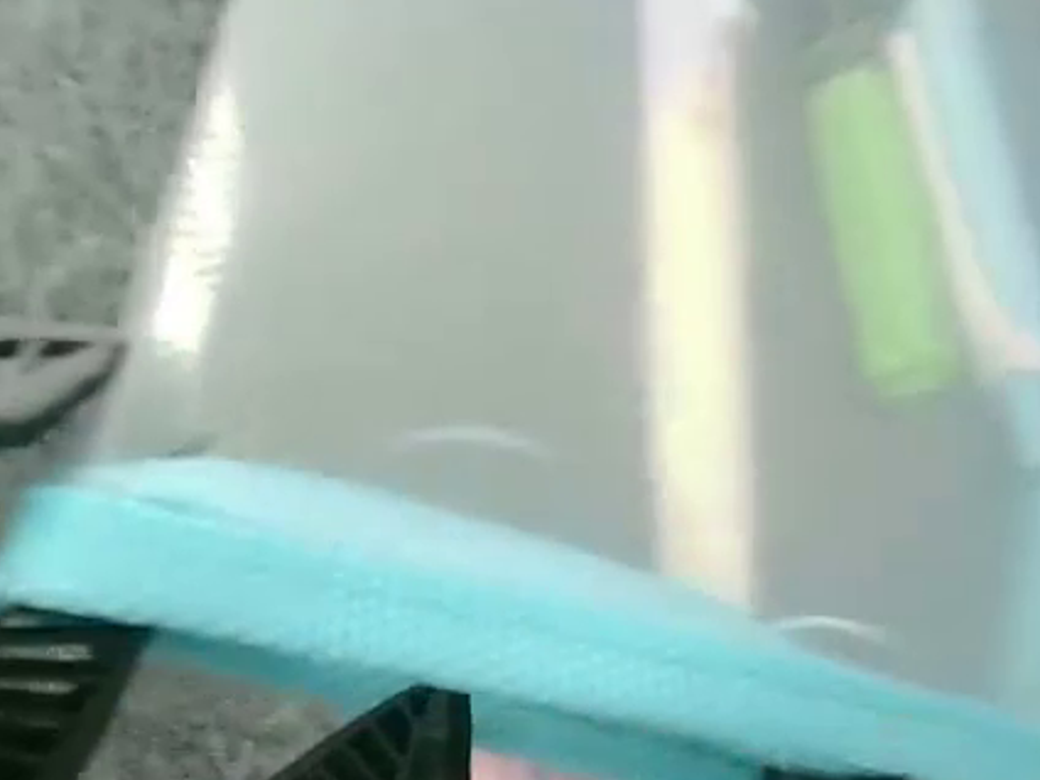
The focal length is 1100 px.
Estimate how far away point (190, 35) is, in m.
0.187
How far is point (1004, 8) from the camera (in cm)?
19.3
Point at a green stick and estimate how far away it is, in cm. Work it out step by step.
Position in the image: (881, 231)
Opposite edges: (833, 244), (933, 219)
Span in the image = √((933 − 833)² + (244 − 219)²) = 103 px
Actual span ≈ 1.8 cm
Depth = focal length × actual span ÷ span in the image = 1100 × 1.8 ÷ 103 = 19.2 cm
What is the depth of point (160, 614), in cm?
12.1
